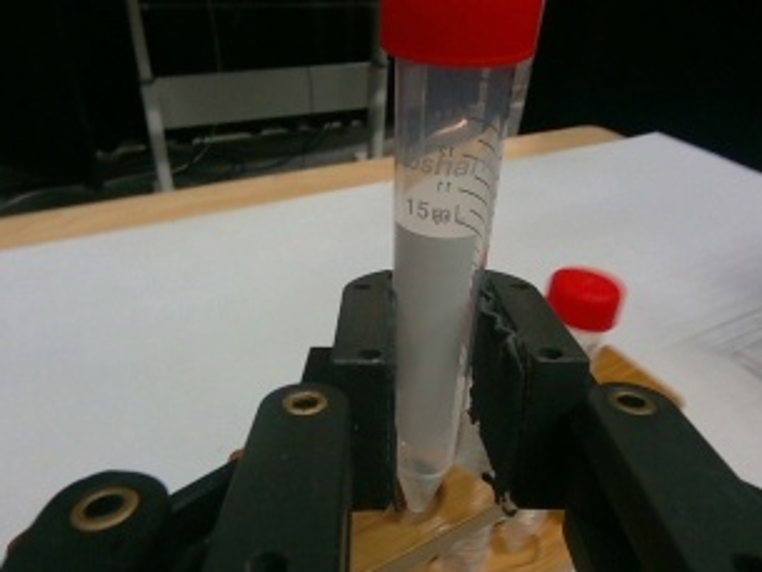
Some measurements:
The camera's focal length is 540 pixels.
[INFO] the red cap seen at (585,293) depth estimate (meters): 0.148
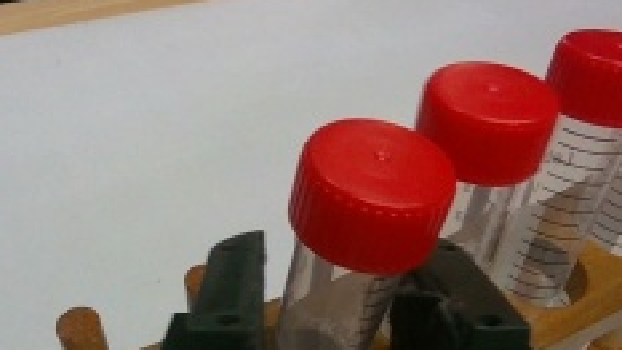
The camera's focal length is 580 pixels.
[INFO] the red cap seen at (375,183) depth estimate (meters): 0.062
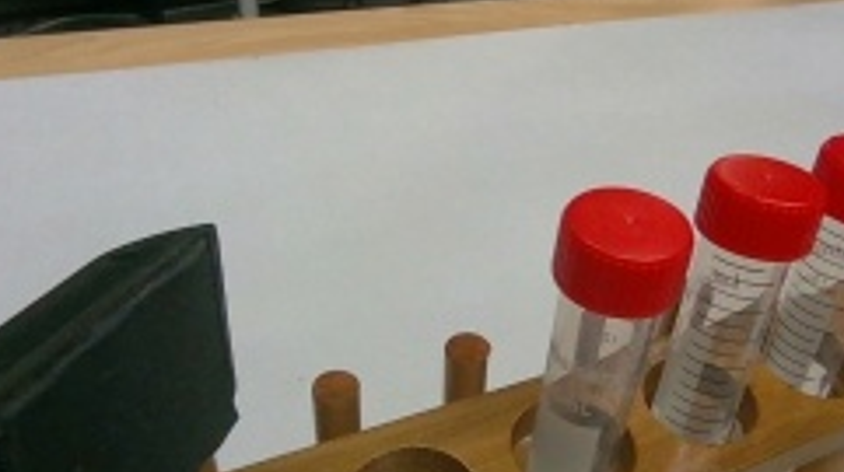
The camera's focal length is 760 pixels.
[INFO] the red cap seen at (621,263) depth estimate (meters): 0.107
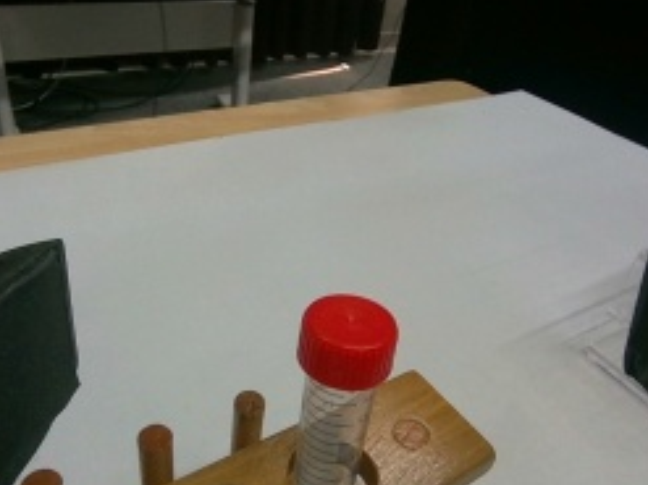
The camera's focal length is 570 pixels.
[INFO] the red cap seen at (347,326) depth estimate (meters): 0.121
